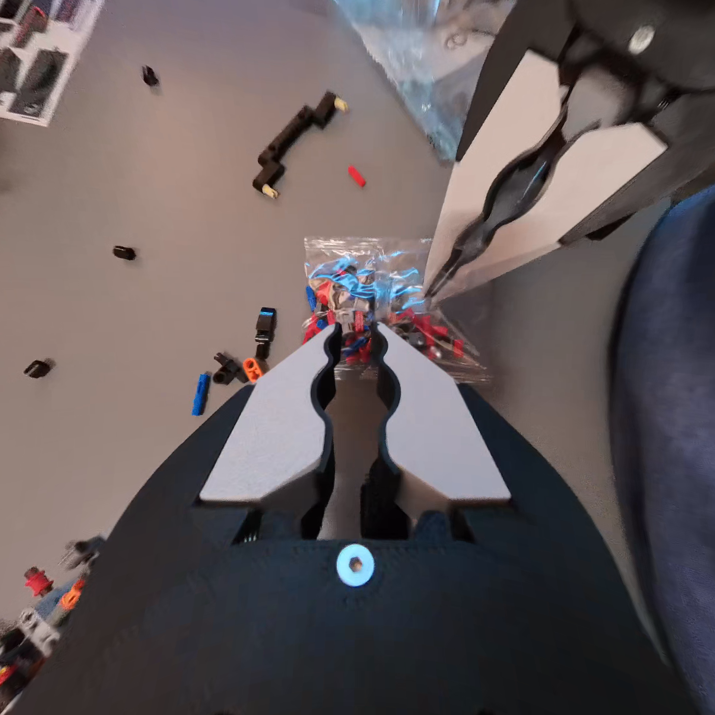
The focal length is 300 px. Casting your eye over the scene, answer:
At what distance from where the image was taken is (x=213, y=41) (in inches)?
8.73

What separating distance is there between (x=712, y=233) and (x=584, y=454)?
14.2cm

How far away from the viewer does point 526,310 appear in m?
0.191

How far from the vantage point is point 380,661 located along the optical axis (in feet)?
0.131

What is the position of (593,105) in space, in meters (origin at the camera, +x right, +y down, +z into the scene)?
(0.092, -0.098, 0.117)

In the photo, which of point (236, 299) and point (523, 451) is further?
point (236, 299)

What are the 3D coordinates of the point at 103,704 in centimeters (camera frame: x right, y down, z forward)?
(-3.1, 4.3, 3.7)

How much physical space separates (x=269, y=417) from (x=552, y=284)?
0.198 metres

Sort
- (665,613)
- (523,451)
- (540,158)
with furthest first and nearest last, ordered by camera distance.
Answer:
(540,158) → (665,613) → (523,451)

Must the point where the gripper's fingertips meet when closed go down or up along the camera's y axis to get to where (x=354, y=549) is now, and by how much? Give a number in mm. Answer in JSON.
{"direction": "down", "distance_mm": 48}

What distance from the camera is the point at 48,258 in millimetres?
188

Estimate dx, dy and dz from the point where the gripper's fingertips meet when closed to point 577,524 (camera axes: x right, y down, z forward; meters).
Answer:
(0.043, 0.048, -0.093)

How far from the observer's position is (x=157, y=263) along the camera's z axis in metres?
0.189

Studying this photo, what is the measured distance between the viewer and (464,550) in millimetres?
51

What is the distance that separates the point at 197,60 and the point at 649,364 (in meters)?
0.352

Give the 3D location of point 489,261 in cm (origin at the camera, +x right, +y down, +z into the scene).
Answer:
(6.3, -4.6, 14.3)

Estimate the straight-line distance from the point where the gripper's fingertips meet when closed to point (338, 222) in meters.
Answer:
0.089

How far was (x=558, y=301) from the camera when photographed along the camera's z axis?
192 millimetres

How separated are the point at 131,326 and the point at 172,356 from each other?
3.2 centimetres

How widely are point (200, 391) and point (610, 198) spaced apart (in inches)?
8.32

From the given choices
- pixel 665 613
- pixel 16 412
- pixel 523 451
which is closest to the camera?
pixel 523 451

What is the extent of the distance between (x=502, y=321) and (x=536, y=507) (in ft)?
0.488

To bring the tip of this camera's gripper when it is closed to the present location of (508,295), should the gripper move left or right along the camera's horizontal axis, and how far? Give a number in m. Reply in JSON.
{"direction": "right", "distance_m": 0.096}

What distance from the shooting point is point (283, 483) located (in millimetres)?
66

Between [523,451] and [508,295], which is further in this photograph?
[508,295]

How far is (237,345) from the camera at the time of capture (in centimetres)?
18.1
